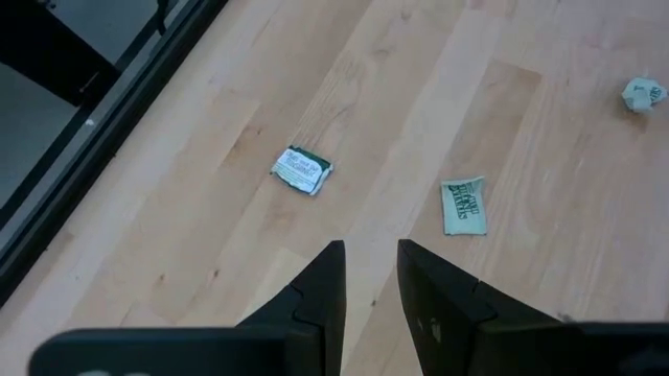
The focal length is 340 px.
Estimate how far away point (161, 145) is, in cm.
35.0
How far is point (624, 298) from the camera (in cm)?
25.6
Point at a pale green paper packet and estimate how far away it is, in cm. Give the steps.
Location: (461, 191)
Edges: (462, 180), (465, 233)
Size in pixels = √((465 - 462)² + (233 - 180)²) = 53 px
True size ≈ 4.7 cm
Depth = focal length · true size / size in pixels = 340 · 4.7 / 53 = 30.2 cm
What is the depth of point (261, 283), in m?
0.294
